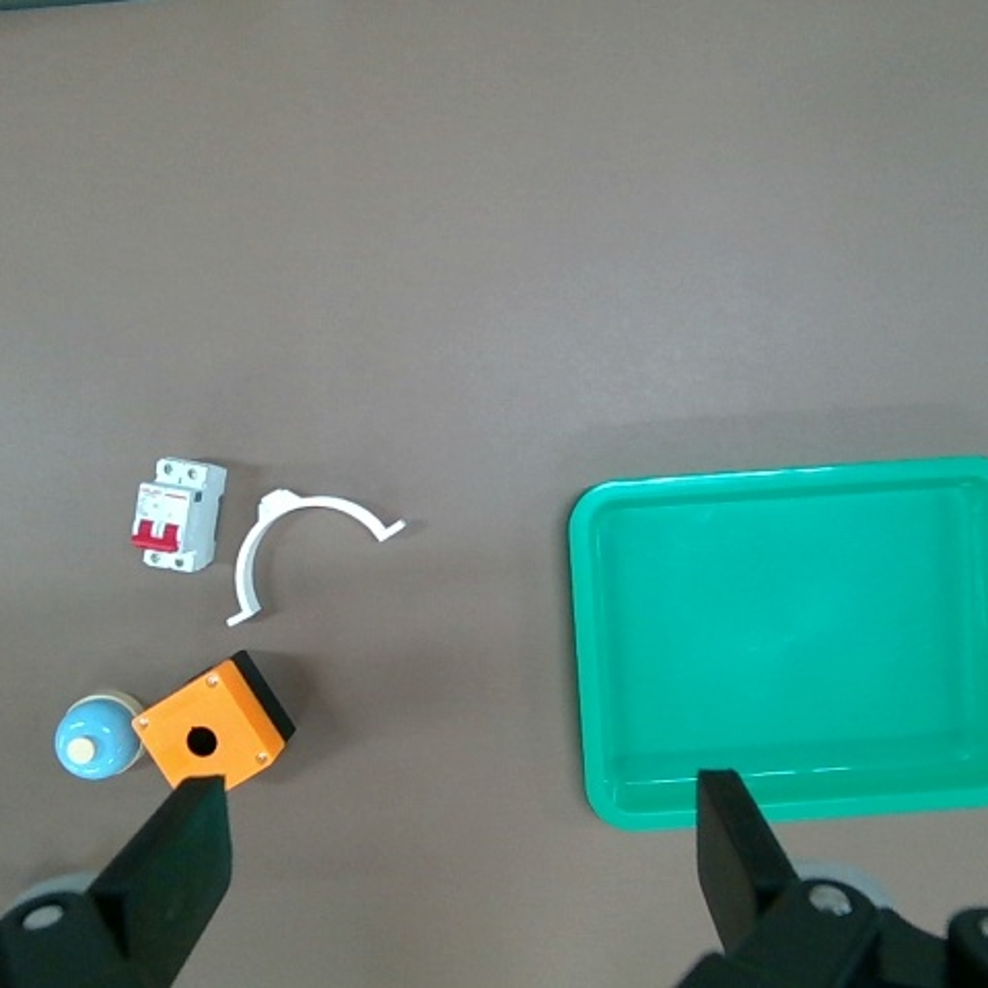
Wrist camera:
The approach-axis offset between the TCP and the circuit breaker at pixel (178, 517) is 38.6 cm.
